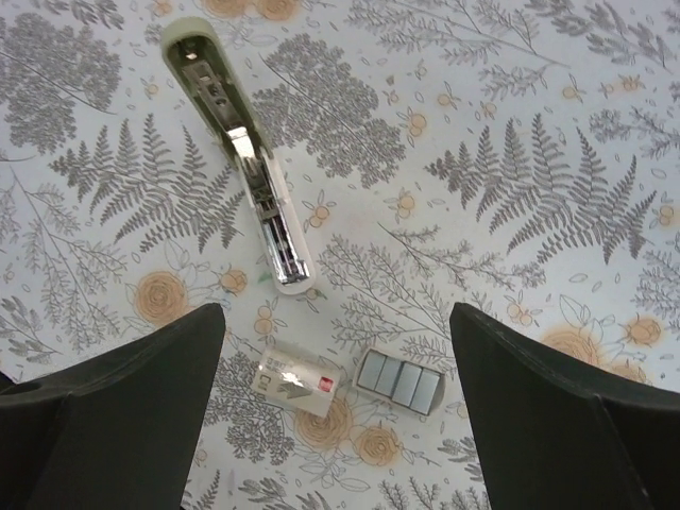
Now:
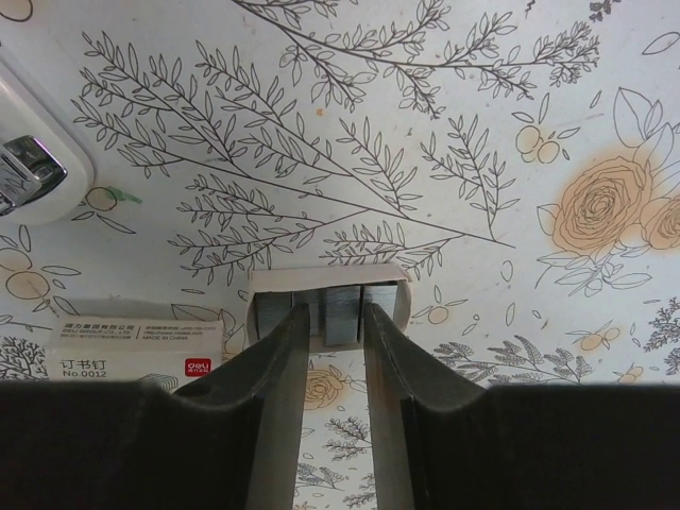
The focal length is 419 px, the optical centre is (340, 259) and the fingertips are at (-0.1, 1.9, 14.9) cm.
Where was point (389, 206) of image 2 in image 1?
[439, 329]
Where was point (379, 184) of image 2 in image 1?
[435, 316]
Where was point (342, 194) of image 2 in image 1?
[416, 317]
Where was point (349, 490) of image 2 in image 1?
out of view
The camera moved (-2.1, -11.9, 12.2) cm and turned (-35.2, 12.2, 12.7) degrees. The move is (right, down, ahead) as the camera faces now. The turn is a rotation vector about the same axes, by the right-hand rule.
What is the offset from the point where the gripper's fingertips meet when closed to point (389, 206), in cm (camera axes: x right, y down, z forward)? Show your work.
Match in image 1: (439, 329)
Lens distortion: small
With the camera's turn undone = (439, 329) rotated by (35.2, -12.2, -12.7) degrees = (334, 44)
Shift in y = 44 - 206 = -162 px
Pixels from centre = 44 - 259 = -215 px
Depth = (focal length · move down - pixels from centre · move ahead) / shift = (419 · (-11.9) - (-215) · 12.2) / (-162) = (-4986.1 - (-2623)) / (-162) = -2363.1 / (-162) = 14.6 cm
Right of the camera = (x - centre x) · depth / focal length = (389 - 340) · 14.6 / 419 = 1.7 cm
Down from the camera = (y - centre y) · depth / focal length = (206 - 259) · 14.6 / 419 = -1.8 cm
Offset = (right, down, depth) - fingertips = (1.7, -1.8, 14.6) - (-0.1, 1.9, 14.9) = (1.8, -3.7, -0.3) cm
If I closed now, would that point be between the fingertips? no
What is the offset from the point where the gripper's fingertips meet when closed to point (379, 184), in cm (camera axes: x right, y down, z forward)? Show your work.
Match in image 1: (435, 316)
Lens distortion: small
With the camera's turn undone = (435, 316) rotated by (35.2, -12.2, -12.7) degrees = (328, 29)
Shift in y = 29 - 184 = -155 px
Pixels from centre = 29 - 259 = -230 px
Depth = (focal length · move down - pixels from centre · move ahead) / shift = (419 · (-11.9) - (-230) · 12.2) / (-155) = (-4986.1 - (-2806)) / (-155) = -2180.1 / (-155) = 14.1 cm
Right of the camera = (x - centre x) · depth / focal length = (379 - 340) · 14.1 / 419 = 1.3 cm
Down from the camera = (y - centre y) · depth / focal length = (184 - 259) · 14.1 / 419 = -2.5 cm
Offset = (right, down, depth) - fingertips = (1.3, -2.5, 14.1) - (-0.1, 1.9, 14.9) = (1.4, -4.4, -0.8) cm
If I closed now, would that point be between the fingertips? no
